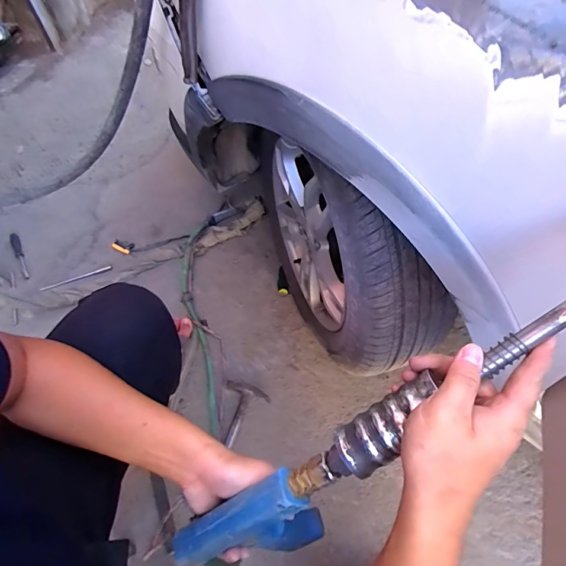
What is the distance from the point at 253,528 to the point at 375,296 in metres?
0.34

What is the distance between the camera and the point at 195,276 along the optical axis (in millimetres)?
1156

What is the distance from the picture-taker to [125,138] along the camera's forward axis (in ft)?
4.62

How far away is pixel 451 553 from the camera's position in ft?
0.88

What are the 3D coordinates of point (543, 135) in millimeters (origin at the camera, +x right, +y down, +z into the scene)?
(219, -124, 336)

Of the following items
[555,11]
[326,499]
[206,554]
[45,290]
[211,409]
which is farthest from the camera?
[45,290]

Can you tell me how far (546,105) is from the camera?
0.32m

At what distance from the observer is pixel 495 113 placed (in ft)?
1.16

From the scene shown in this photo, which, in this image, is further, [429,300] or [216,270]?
[216,270]

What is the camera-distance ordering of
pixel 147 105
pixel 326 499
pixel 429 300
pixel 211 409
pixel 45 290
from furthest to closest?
pixel 147 105 → pixel 45 290 → pixel 211 409 → pixel 326 499 → pixel 429 300

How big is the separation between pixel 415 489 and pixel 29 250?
4.290 feet

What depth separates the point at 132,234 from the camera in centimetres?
124.1

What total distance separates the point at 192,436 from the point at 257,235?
32.96 inches

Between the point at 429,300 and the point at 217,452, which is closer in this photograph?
the point at 217,452

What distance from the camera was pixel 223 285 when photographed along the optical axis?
1138 mm

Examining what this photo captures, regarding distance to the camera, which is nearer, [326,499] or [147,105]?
[326,499]

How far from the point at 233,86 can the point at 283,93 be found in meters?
0.12

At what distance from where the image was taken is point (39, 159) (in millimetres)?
1414

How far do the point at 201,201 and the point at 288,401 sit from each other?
0.67 meters

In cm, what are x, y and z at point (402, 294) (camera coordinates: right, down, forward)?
(17.4, 1.7, 58.2)

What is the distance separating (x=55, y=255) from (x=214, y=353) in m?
0.60

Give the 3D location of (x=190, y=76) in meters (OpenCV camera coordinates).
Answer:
(-0.144, -0.324, 0.626)

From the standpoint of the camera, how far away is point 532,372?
0.29 m
